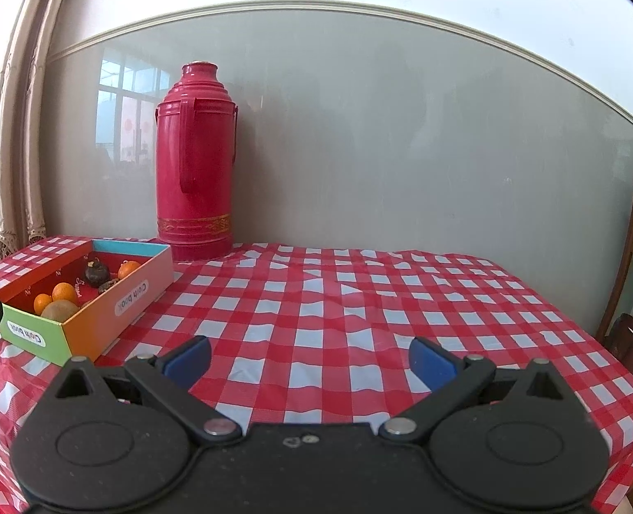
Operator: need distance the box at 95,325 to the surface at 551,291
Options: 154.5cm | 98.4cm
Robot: 98.4cm
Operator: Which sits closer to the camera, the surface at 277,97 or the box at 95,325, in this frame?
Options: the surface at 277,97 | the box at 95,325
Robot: the box at 95,325
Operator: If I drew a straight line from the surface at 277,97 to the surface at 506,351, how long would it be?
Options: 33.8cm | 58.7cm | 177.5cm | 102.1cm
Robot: 58.7cm
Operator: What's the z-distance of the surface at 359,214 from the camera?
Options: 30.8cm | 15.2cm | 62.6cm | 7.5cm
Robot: 62.6cm
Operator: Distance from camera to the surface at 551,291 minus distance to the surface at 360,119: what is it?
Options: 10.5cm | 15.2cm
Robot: 10.5cm
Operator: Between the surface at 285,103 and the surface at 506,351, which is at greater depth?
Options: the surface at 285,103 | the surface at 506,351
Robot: the surface at 285,103
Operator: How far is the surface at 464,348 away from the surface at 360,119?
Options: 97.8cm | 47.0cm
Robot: 47.0cm
